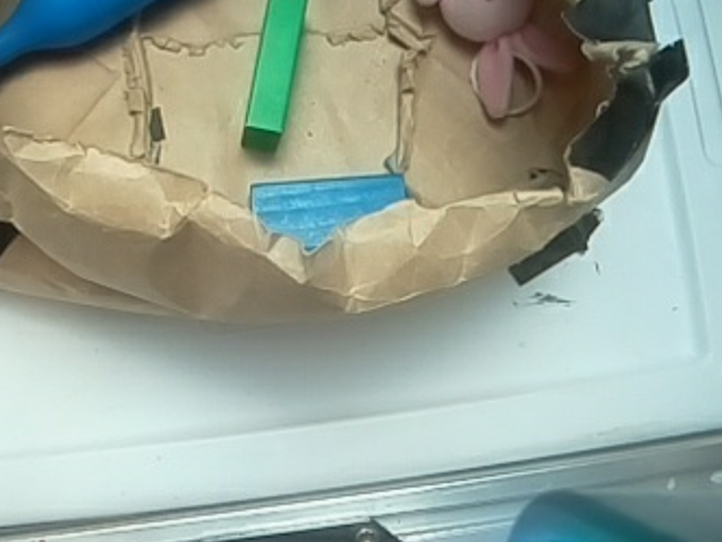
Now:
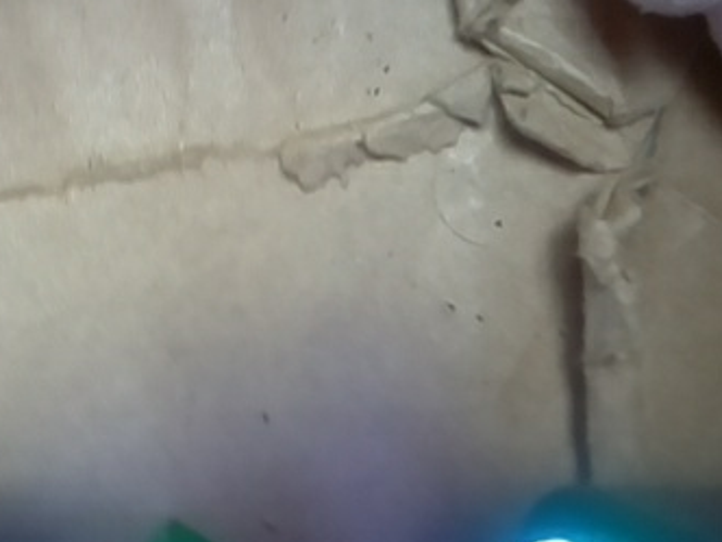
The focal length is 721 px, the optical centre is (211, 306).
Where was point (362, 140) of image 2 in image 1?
[349, 34]
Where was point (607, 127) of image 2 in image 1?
[417, 39]
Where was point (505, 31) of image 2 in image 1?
[392, 10]
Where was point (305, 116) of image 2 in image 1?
[335, 26]
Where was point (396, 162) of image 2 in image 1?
[358, 41]
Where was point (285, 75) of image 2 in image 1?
[331, 14]
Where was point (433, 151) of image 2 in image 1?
[369, 39]
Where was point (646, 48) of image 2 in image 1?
[431, 19]
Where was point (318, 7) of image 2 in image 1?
out of view
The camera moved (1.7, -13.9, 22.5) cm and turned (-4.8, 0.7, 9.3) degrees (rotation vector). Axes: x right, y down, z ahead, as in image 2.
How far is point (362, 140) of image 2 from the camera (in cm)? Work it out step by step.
In image 1: (349, 34)
Lens distortion: small
Without the rotation = (349, 34) rotated by (4.8, -0.7, -9.3) degrees = (293, -56)
Parallax in y = -56 - 140 = -196 px
Pixels from centre = -56 - 306 = -362 px
Depth = (focal length * move down - pixels from centre * move ahead) / parallax = (721 * (-13.9) - (-362) * 22.5) / (-196) = (-10021.9 - (-8145)) / (-196) = -1876.9 / (-196) = 9.6 cm
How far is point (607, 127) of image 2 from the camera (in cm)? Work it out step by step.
In image 1: (417, 39)
Lens distortion: too large to triangulate
Depth by eye ≈ 8.8 cm
